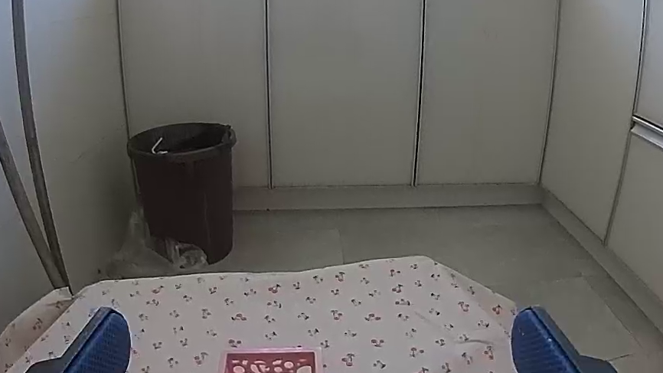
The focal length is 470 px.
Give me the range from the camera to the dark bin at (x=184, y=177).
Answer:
The dark bin at (x=184, y=177) sits about 990 millimetres away.
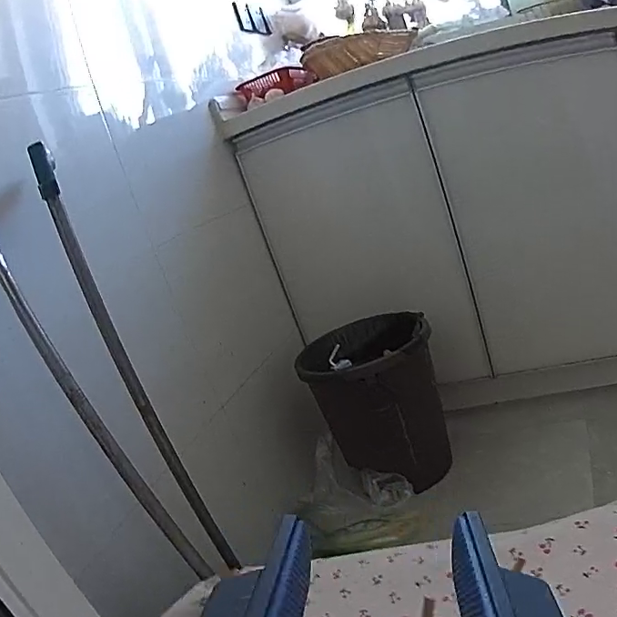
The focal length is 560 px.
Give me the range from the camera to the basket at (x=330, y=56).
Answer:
The basket at (x=330, y=56) sits about 1031 millimetres away.
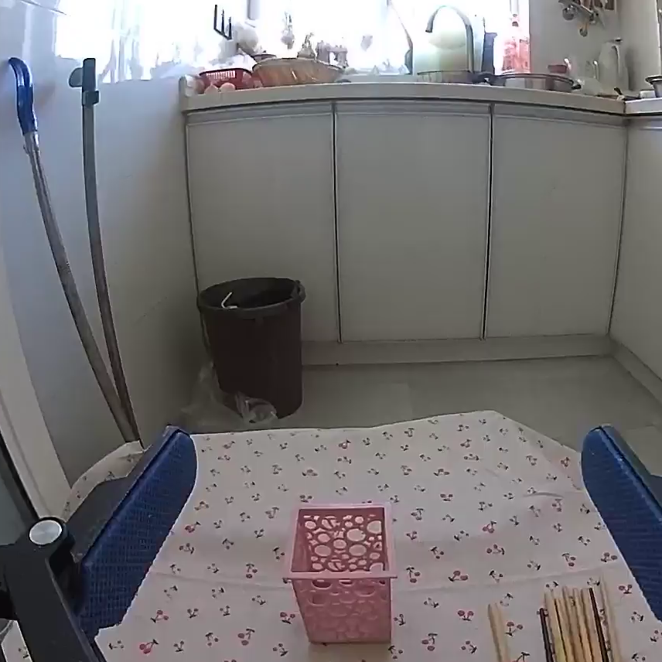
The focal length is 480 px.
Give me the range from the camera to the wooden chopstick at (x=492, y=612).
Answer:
The wooden chopstick at (x=492, y=612) sits about 336 millimetres away.
